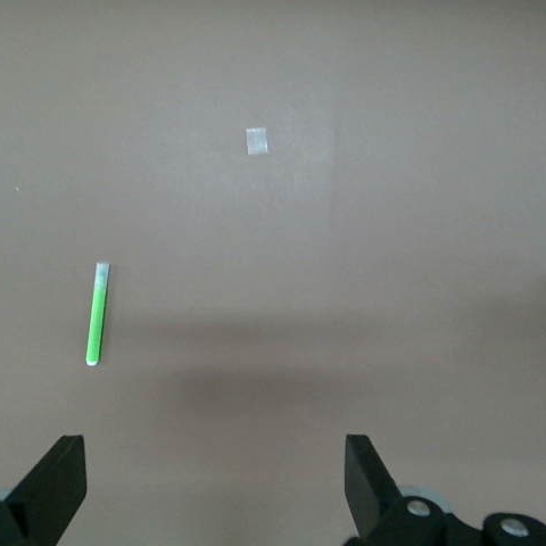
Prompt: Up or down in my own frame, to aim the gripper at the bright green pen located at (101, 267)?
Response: up

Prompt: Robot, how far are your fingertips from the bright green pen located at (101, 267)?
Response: roughly 16.9 inches

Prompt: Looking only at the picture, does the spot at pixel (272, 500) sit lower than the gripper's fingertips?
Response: yes

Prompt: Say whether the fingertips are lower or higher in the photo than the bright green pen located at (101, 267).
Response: lower

